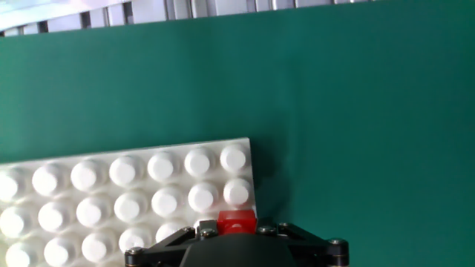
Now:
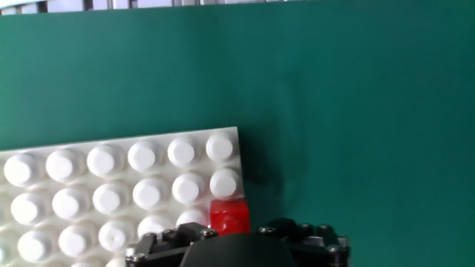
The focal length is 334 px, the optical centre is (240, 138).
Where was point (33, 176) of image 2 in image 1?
[59, 185]
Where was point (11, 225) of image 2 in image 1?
[37, 232]
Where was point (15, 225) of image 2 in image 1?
[41, 232]
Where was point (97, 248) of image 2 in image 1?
[117, 253]
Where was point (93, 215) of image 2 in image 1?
[113, 222]
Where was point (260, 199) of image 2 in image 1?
[271, 206]
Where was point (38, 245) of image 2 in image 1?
[64, 251]
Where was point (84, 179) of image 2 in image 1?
[106, 188]
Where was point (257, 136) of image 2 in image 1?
[268, 145]
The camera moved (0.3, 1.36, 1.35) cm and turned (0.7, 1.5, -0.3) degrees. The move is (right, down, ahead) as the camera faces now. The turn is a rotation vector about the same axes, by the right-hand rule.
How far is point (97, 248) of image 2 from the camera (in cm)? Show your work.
Match in image 1: (117, 253)
Lens distortion: small
Without the rotation = (117, 253) rotated by (-0.7, -1.5, 0.3) degrees = (106, 258)
Parallax in y = 258 - 248 = 10 px
Pixels from centre = 258 - 138 = 120 px
Depth = (focal length · move down - pixels from centre · move ahead) / parallax = (334 · 1.36 - 120 · 1.35) / 10 = (454.24 - 162) / 10 = 292.24 / 10 = 29.2 cm
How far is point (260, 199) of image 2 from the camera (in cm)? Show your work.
Match in image 1: (271, 206)
Lens distortion: small
Without the rotation = (271, 206) rotated by (-0.7, -1.5, 0.3) degrees = (262, 210)
Parallax in y = 210 - 199 = 11 px
Pixels from centre = 210 - 138 = 72 px
Depth = (focal length · move down - pixels from centre · move ahead) / parallax = (334 · 1.36 - 72 · 1.35) / 11 = (454.24 - 97.2) / 11 = 357.04 / 11 = 32.5 cm
